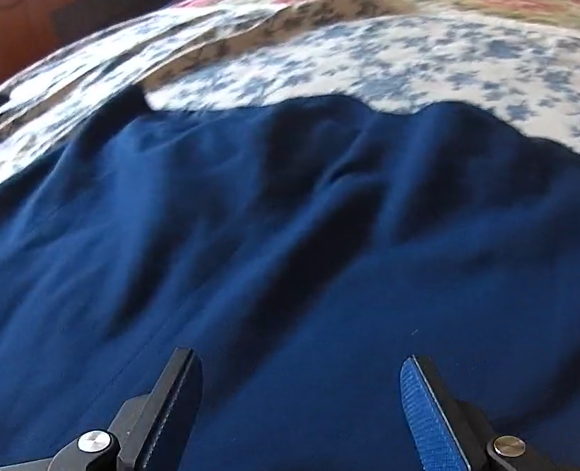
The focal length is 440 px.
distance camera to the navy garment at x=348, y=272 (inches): 7.6
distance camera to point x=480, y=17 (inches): 21.8
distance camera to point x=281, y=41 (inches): 21.6
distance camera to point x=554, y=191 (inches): 8.6
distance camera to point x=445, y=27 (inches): 20.8
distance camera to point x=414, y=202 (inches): 8.8
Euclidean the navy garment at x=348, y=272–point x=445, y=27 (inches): 19.4
